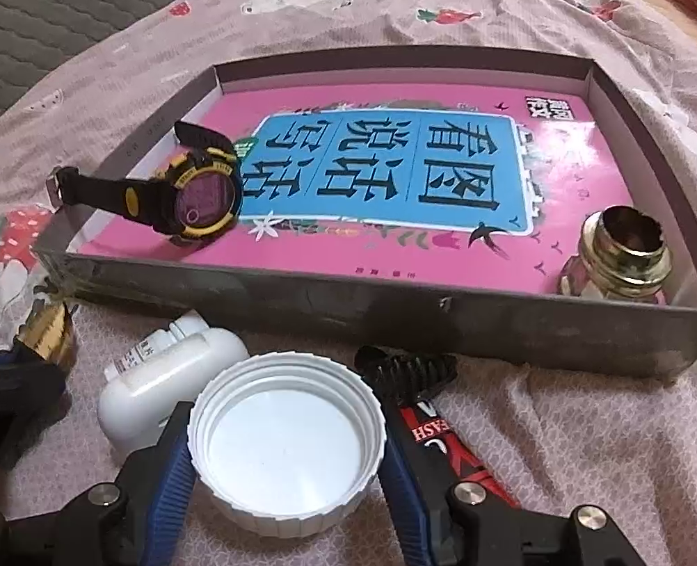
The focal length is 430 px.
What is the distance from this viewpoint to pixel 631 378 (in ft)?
0.422

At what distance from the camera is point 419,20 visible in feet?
1.288

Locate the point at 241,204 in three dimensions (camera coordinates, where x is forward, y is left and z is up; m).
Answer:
(0.208, 0.053, 0.040)

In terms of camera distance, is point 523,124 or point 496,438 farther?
point 523,124

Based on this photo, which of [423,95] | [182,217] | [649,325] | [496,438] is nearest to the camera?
[649,325]

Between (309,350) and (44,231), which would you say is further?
(44,231)

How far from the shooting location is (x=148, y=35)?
1.720ft

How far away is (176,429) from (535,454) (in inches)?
4.33

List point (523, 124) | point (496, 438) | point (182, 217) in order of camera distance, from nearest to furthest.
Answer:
point (496, 438) → point (182, 217) → point (523, 124)

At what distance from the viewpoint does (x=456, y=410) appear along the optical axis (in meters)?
0.140

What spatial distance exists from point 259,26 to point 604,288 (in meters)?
0.497

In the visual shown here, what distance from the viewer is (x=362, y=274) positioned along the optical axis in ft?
0.563

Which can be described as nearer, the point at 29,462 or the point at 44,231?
the point at 29,462

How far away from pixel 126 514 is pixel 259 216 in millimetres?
161

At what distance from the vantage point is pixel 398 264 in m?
0.173

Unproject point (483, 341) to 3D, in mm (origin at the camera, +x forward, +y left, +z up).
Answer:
(137, -45, -19)

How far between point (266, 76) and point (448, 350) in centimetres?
27.1

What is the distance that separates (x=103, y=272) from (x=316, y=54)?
231mm

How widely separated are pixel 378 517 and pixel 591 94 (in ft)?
0.948

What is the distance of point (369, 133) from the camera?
245 millimetres

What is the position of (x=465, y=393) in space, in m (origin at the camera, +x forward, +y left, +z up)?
(0.143, -0.041, -0.038)

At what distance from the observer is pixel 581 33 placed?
366 millimetres

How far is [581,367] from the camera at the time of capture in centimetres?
13.4
